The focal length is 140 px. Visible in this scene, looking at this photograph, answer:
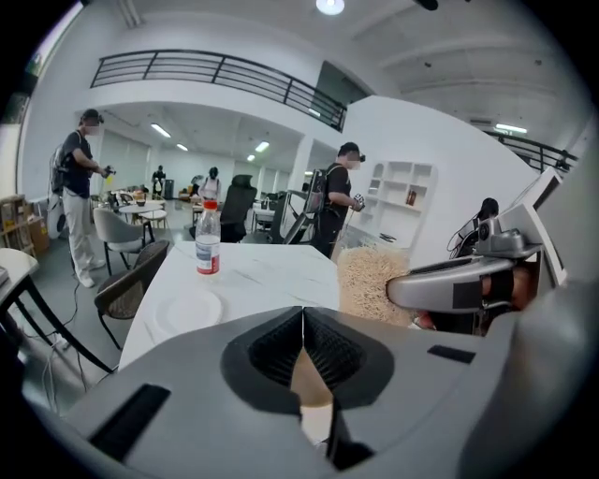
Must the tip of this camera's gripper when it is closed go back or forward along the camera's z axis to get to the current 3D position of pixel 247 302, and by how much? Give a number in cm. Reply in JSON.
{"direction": "forward", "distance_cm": 21.5}

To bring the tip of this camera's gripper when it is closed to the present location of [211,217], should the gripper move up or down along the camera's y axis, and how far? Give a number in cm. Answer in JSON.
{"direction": "up", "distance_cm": 10.3}

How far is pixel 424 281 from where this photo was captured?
0.085 m

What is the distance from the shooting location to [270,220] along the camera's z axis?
2976mm

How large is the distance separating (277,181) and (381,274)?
17.429 feet

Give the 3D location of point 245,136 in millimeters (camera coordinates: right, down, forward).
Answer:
(-1472, -2718, 3144)

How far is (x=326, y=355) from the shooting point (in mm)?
71

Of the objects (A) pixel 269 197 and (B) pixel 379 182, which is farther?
(A) pixel 269 197

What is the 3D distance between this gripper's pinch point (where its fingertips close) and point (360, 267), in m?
0.055

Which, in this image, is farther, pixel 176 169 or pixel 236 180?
pixel 176 169

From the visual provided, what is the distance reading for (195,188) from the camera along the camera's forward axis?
4.354 meters

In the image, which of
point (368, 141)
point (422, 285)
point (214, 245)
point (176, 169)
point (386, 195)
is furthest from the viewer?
point (176, 169)

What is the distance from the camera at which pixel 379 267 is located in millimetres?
116

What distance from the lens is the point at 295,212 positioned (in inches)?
86.68

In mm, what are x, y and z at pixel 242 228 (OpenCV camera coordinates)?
(-658, -104, 1530)

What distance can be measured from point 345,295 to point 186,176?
626.6 centimetres

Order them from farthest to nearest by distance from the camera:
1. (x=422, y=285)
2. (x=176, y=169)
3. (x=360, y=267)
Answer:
(x=176, y=169)
(x=360, y=267)
(x=422, y=285)

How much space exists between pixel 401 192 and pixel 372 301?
2337 mm

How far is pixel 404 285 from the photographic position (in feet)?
0.316

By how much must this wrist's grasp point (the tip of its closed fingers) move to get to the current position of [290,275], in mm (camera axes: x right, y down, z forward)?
(-45, 81, 384)

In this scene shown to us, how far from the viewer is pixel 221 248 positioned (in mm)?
555

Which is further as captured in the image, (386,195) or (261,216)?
(261,216)

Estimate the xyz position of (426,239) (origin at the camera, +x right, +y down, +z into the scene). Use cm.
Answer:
(163.5, 1.4, 149.0)

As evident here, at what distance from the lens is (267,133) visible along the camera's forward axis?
9.459 feet

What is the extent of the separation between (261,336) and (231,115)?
345.4cm

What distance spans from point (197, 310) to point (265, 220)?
2.814 metres

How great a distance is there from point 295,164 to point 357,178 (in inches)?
54.51
